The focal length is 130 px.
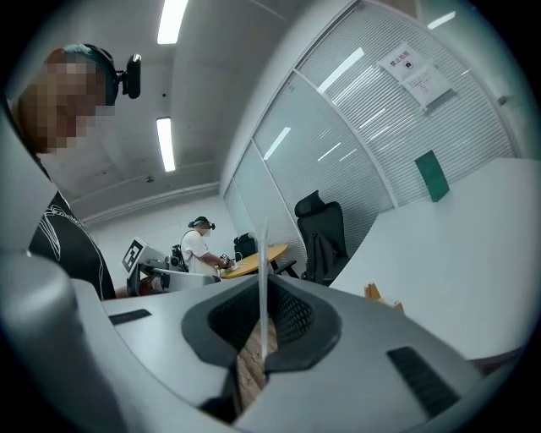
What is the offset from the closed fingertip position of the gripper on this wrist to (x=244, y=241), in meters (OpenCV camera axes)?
(-0.569, 0.601, 2.848)

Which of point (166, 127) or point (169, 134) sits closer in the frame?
point (166, 127)

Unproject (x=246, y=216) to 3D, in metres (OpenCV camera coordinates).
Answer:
(-0.496, 0.048, 2.766)

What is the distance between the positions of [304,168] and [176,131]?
289.8 centimetres

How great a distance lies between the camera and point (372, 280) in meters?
0.302

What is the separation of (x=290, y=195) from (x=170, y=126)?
1.995 m

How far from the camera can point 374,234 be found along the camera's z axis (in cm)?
57.9

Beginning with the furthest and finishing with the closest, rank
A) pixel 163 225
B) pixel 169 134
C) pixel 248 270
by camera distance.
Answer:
1. pixel 163 225
2. pixel 169 134
3. pixel 248 270

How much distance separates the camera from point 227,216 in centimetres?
368.7

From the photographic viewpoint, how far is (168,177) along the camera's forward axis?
289.9 cm

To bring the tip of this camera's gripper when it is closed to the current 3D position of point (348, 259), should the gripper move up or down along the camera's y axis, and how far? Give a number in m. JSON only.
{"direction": "down", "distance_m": 0.229}

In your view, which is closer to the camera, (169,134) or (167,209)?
(169,134)

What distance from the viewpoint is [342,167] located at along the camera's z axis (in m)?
0.982

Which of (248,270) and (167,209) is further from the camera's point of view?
(167,209)

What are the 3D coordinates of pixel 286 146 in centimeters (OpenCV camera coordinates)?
(20.2, -79.3, 139.6)

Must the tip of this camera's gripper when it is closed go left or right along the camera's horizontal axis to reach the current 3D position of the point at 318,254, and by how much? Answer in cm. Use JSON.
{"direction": "right", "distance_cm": 38.6}

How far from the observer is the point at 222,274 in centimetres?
141.9

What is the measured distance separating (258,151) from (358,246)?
1793 millimetres

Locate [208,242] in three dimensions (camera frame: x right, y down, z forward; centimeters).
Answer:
(-165.8, 77.8, 325.3)

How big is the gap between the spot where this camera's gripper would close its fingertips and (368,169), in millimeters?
1131

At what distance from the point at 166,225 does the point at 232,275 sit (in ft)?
9.402

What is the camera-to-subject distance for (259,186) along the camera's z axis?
2.043m

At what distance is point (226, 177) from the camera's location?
300.1 centimetres

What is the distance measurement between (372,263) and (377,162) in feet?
2.576

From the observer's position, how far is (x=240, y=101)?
173.6 centimetres

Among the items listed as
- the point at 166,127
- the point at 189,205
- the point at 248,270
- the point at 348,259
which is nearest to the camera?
the point at 348,259

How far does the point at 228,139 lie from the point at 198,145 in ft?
3.545
